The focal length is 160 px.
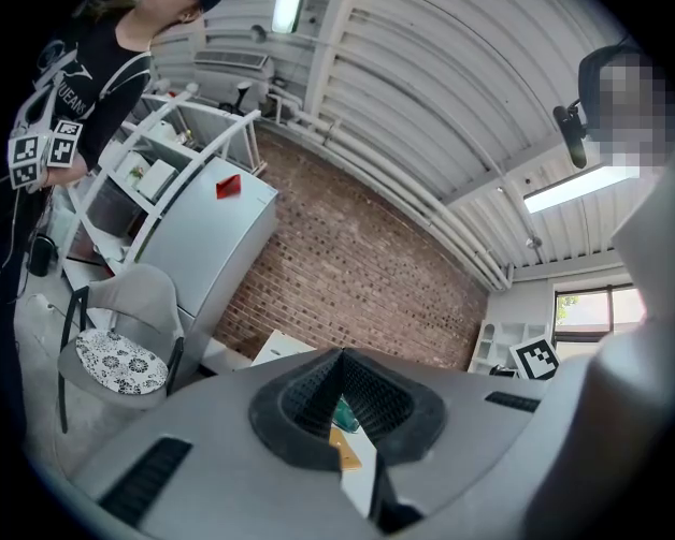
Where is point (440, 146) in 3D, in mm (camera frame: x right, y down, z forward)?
(1093, -1327, 1311)

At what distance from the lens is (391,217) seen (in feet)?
6.316

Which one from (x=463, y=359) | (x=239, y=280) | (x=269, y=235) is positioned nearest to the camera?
(x=239, y=280)

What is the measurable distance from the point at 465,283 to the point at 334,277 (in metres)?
2.184

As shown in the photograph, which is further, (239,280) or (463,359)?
(463,359)

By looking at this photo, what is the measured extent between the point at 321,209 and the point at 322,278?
2.415 feet

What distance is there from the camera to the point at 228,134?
0.802 metres

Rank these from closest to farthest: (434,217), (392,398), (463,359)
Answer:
(392,398) < (434,217) < (463,359)

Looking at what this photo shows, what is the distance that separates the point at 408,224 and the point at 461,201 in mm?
719

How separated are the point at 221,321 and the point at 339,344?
44.37 inches

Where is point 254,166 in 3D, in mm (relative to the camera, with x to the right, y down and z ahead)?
(-853, -1052, 1394)

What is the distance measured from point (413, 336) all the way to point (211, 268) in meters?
2.085

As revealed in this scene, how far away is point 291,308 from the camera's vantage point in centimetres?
146.2

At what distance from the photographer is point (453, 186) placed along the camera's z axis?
1.640 metres

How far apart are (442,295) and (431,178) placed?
1569 mm

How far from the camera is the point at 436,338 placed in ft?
6.255

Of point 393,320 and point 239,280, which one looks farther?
point 393,320

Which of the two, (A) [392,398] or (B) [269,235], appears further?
(B) [269,235]

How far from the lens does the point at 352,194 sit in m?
1.807

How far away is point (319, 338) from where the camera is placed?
58.96 inches

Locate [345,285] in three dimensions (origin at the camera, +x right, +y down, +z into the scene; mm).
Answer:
(82, 154, 1642)

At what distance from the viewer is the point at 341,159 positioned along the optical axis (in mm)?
1592

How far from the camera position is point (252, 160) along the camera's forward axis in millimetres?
1278
